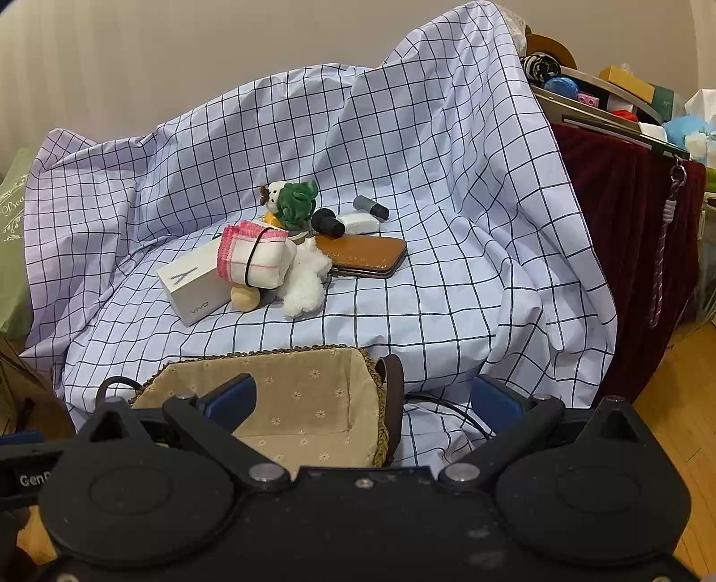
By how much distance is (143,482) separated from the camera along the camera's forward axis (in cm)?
4.4

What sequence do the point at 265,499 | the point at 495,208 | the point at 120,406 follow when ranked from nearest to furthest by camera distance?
the point at 265,499 → the point at 120,406 → the point at 495,208

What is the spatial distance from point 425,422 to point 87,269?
61.1cm

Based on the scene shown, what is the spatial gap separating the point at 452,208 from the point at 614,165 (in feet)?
1.01

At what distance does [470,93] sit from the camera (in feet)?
1.64

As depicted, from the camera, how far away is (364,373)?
11.50 inches

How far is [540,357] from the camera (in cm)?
31.7

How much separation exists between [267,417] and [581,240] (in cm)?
37.3

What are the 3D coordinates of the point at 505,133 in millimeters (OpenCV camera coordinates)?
(177, -206, 367)

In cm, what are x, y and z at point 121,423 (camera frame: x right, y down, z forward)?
(-6.2, 3.3, 6.3)

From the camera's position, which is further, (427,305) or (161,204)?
(161,204)

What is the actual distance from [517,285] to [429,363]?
123 millimetres

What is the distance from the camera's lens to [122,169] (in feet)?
1.85

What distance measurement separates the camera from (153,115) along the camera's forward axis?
0.53 m

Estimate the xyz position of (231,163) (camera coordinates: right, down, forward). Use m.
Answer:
(-0.267, -0.258, 0.588)

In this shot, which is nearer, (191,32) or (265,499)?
(265,499)

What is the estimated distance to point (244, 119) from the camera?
55.4 centimetres

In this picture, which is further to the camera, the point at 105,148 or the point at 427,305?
the point at 105,148

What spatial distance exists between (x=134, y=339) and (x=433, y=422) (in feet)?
1.30

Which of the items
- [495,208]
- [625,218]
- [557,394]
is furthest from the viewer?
[495,208]

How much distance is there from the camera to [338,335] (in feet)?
1.13

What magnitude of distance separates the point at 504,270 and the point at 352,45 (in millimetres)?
530

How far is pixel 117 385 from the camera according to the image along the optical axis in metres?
0.32
